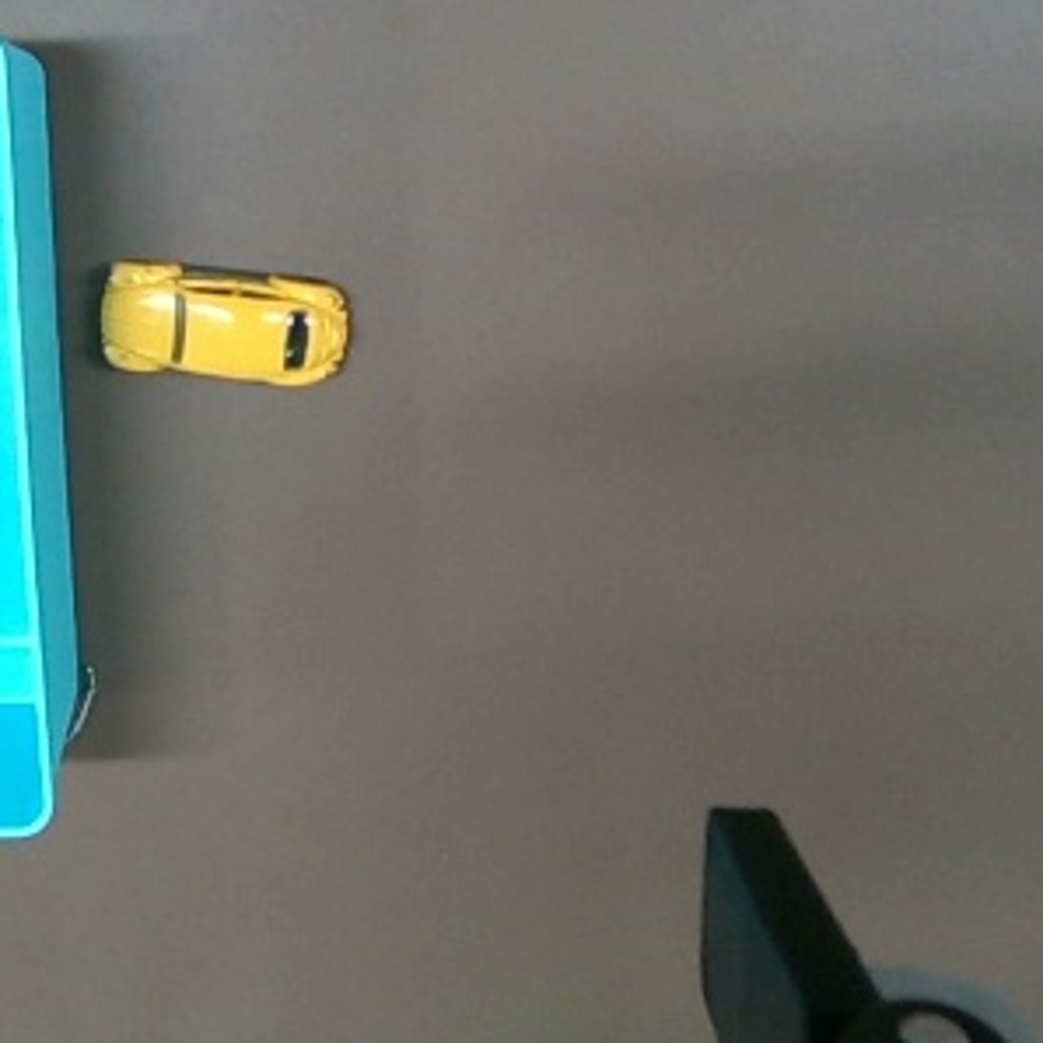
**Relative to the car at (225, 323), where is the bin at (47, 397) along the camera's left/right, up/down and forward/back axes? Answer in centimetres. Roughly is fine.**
7 cm left, 3 cm down and 1 cm back.

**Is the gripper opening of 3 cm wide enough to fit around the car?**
No.

